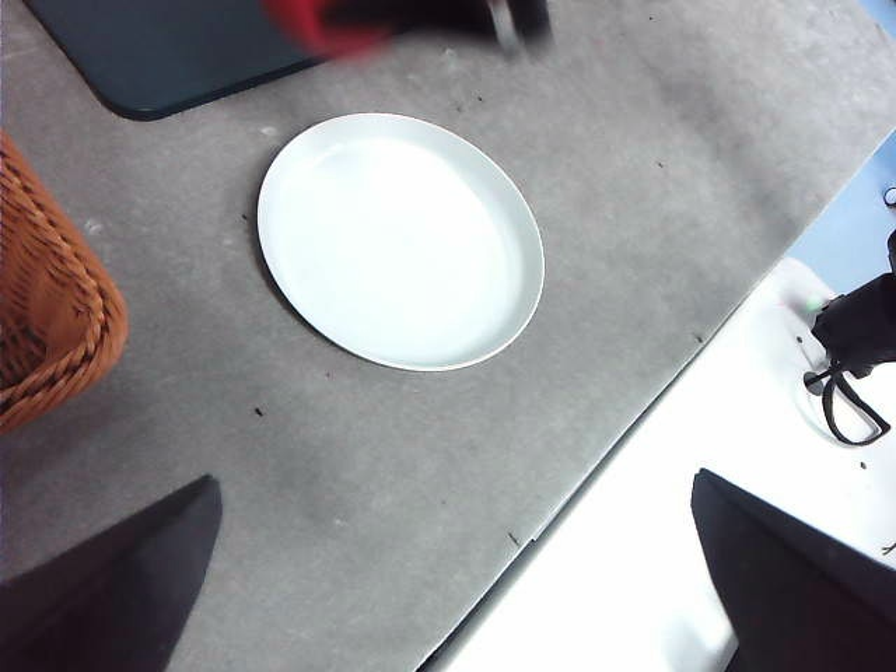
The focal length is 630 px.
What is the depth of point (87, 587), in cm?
8.4
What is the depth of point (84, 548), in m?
0.09
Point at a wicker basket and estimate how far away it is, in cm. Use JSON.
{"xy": [63, 314], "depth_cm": 28.4}
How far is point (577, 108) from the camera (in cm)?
54.0
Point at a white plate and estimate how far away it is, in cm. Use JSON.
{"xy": [402, 241], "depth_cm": 41.6}
